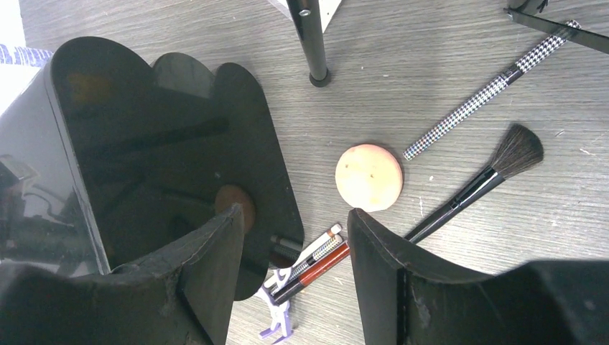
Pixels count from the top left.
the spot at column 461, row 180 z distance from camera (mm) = 239
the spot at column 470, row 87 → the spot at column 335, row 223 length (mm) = 163
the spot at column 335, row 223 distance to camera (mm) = 302
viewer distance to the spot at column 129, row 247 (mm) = 177
